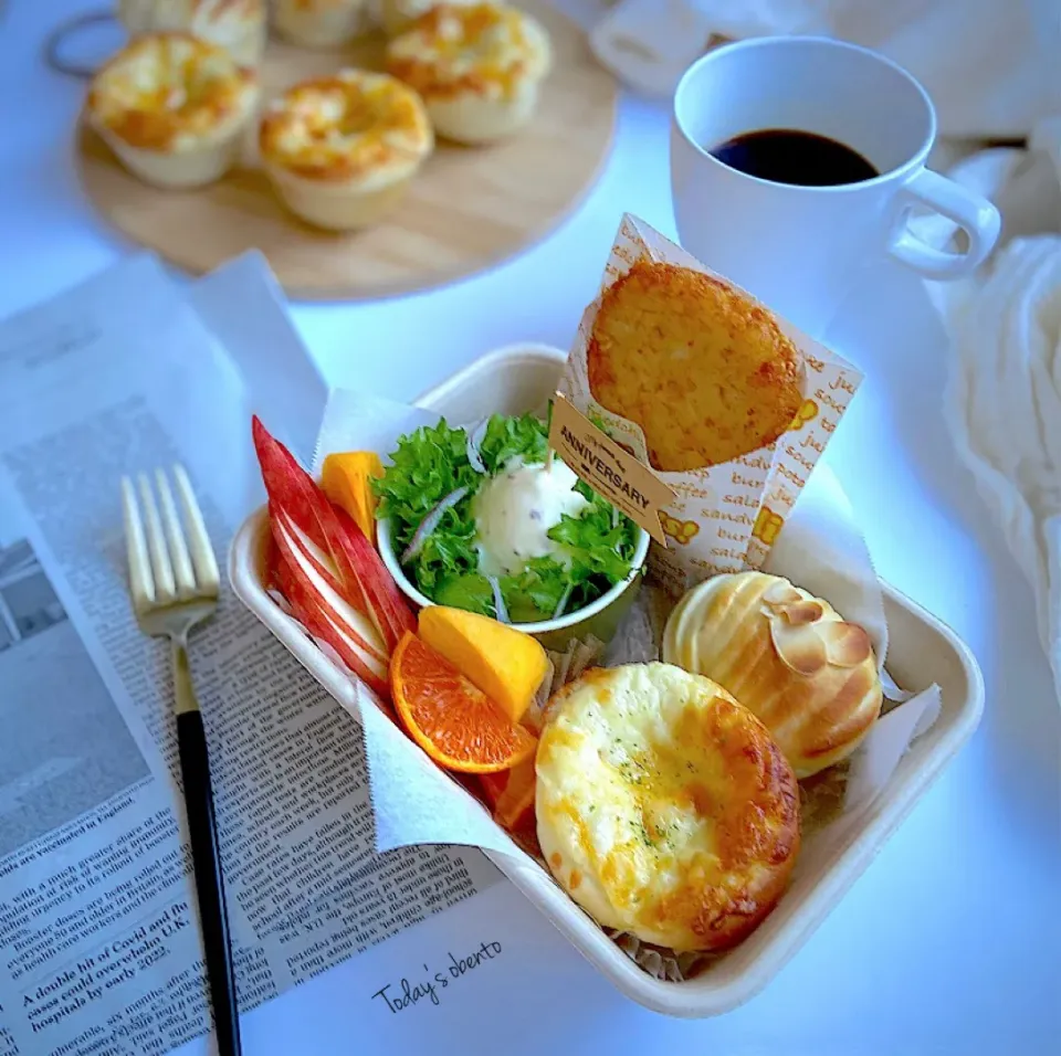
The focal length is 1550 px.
Q: From the camera, how far is the cheese-topped baked bun at (665, 805), in centimeters? Digits only.
A: 39.7
Q: Depth-wise, the white bento box or the white coffee mug: which comes first?
A: white bento box
Q: Before I do anything, I need to know how wide the white coffee mug is. (in centimeters) Digits only.
A: 8.5
Q: Width across the cheese-topped baked bun at (665, 805), please. (in centimeters) Digits only.
A: 7.7
Q: what depth is the fanned apple slice at (334, 538) at
(in centimeters) Digits only.
A: 45.1
Q: need distance the fanned apple slice at (334, 538) to the white coffee mug at (804, 218)
(in centimeters) Digits only.
A: 17.0
